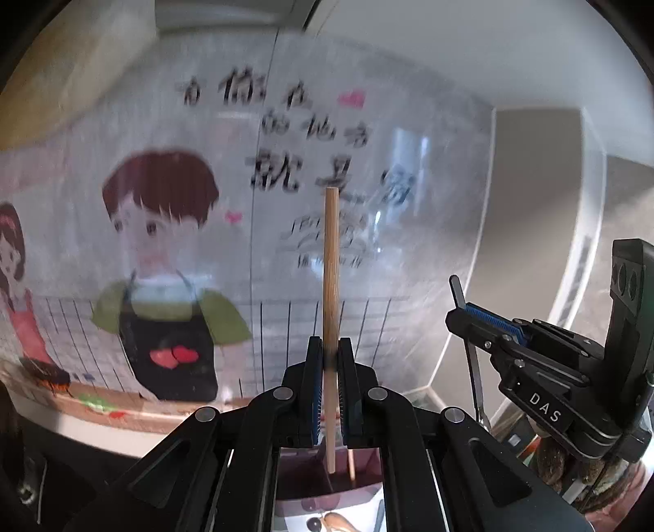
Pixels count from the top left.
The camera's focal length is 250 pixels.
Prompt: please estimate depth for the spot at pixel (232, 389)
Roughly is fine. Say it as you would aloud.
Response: thirty-eight centimetres

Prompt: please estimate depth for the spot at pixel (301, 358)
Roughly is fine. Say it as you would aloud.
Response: forty centimetres

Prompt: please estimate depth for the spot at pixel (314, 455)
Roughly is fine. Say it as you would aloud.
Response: thirty-two centimetres

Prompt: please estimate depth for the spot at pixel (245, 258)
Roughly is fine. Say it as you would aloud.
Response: thirty-one centimetres

